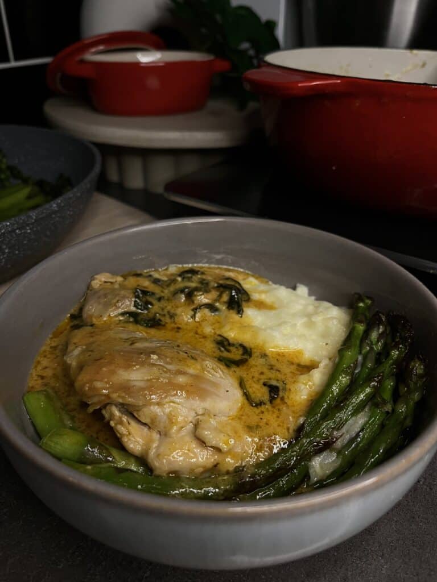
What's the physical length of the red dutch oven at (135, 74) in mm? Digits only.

139

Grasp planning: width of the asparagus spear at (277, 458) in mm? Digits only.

10

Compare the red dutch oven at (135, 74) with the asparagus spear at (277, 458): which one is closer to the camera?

asparagus spear

